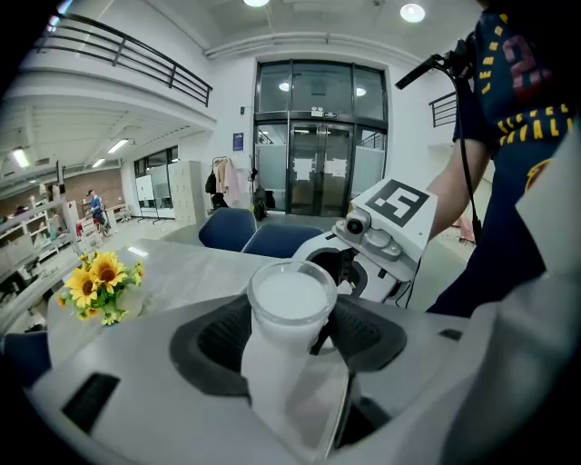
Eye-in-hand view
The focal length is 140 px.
I want to know how far pixel (328, 222) is from the camera. In meters, please. Answer: 3.36m
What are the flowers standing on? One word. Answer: Table
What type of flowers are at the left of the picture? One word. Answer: Sunflowers
Give me the range from the camera to the frosted white cup at (289, 301). In meters, please. Answer: 0.07m
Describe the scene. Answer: A gripper holds a whitish cup in a bright, high-ceilinged room, near a table with yellow flowers and dark blue chairs. On the right, a person in a dark shirt with yellow lettering holds a white device with a black-and-white marker on it. Glass doors, hanging clothes and another person can be seen in the background.
depth check: pixel (195, 163) vs pixel (398, 209), which is farther Answer: pixel (195, 163)
Is pixel (272, 249) at a shallower depth than pixel (369, 161)? (yes/no) Answer: yes
